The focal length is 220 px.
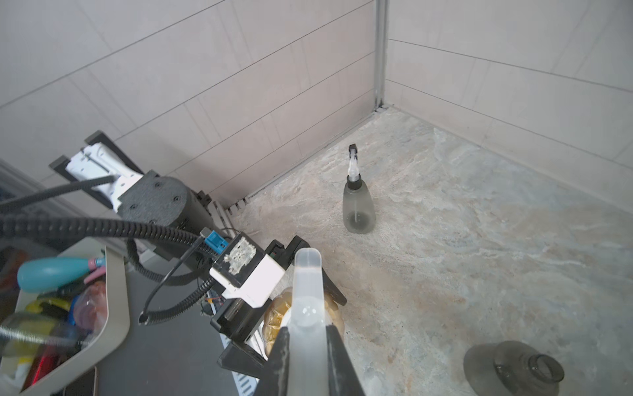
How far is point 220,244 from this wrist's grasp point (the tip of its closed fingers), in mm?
109

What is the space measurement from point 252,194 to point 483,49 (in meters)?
0.73

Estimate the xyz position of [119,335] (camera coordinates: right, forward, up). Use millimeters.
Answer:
(-456, 538, -282)

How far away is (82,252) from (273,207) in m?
0.62

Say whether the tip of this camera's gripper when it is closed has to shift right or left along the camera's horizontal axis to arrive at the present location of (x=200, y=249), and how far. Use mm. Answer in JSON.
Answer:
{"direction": "left", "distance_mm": 89}

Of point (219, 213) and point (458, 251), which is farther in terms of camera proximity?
point (219, 213)

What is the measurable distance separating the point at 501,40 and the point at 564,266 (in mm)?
470

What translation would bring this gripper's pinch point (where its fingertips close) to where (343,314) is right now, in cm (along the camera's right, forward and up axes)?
(7.8, 38.4, -16.0)

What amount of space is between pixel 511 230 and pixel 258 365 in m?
0.59

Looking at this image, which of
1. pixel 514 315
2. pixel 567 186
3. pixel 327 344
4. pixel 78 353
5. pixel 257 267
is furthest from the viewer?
pixel 567 186

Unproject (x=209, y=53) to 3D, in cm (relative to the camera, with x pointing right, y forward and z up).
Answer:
(-23.4, 53.4, 35.1)

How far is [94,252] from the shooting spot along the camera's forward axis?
2.358ft

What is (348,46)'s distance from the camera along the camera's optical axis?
70.8cm

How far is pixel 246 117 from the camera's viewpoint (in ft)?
2.19

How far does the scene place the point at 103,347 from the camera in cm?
51.5

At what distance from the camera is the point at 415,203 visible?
58.6cm

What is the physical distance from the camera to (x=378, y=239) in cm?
55.4

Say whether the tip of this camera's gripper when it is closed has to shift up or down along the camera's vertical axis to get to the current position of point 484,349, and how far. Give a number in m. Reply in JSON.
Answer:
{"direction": "down", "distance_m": 0.152}

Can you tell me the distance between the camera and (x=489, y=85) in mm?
565

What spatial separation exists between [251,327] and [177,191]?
14.3 centimetres

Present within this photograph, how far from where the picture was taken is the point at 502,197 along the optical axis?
0.54 metres

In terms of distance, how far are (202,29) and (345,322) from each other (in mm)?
683

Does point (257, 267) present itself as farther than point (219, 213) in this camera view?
No

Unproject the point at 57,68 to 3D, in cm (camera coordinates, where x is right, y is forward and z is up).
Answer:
(-47.5, 42.3, 25.3)

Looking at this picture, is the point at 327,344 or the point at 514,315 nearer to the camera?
the point at 327,344

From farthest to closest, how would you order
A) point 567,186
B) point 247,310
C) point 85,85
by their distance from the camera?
point 567,186
point 85,85
point 247,310

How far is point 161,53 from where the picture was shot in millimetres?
488
